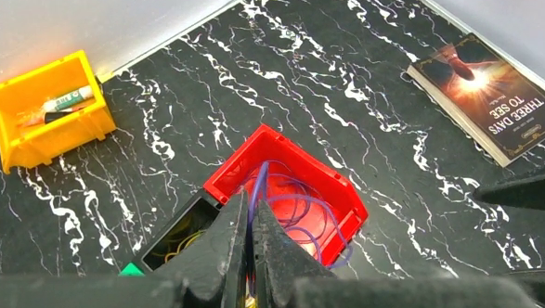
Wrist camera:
Input: How far away from the viewer does the surface at <426, 61> sit in millimetres?
Output: approximately 666 millimetres
Input: How far away from the viewer does the orange bin at <52, 107> sit in millimetres?
Output: approximately 627 millimetres
Input: How far away from the viewer does the book at <490, 98> sit in millimetres?
Output: approximately 631 millimetres
Input: How far away from the viewer does the surface at <398, 2> sit in millimetres?
Output: approximately 744 millimetres
